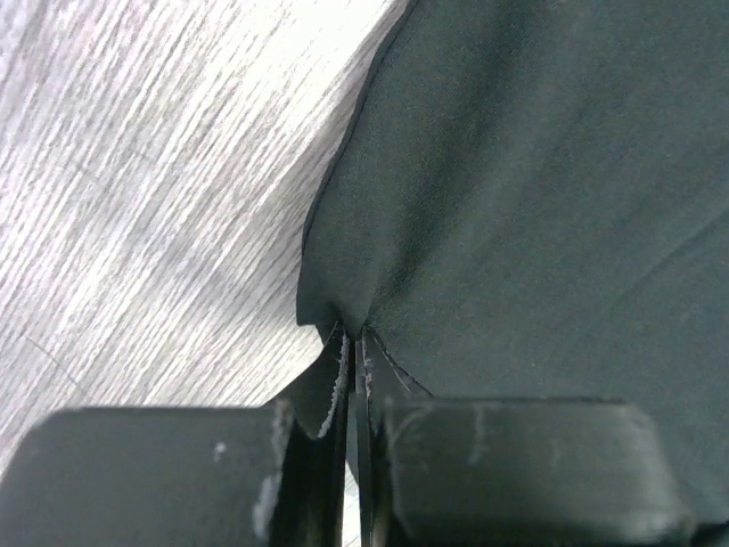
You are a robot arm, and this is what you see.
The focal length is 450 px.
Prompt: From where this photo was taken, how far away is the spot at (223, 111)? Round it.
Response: From where the picture was taken, the spot at (223, 111) is about 12 centimetres away.

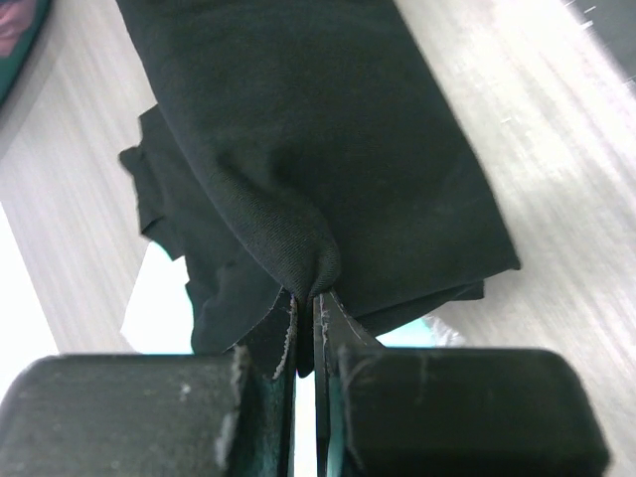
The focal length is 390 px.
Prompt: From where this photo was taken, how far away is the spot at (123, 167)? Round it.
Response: From where the picture was taken, the spot at (123, 167) is about 42 centimetres away.

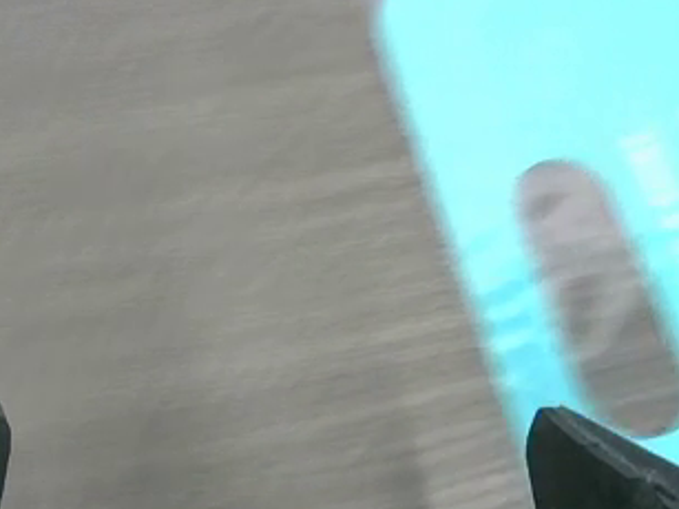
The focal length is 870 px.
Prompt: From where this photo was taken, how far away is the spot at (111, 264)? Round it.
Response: From where the picture was taken, the spot at (111, 264) is about 24 centimetres away.

